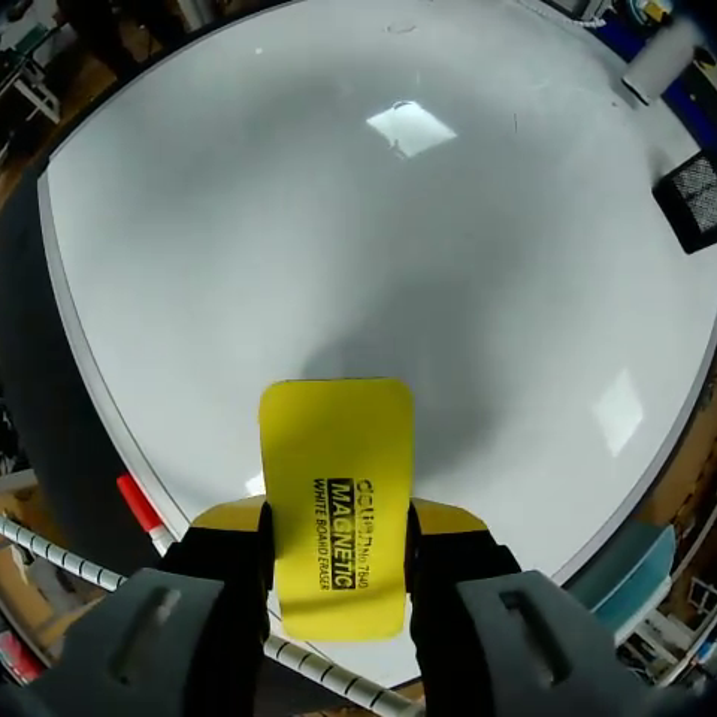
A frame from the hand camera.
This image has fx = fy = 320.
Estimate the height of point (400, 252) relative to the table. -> Its height is 0.0 inches.
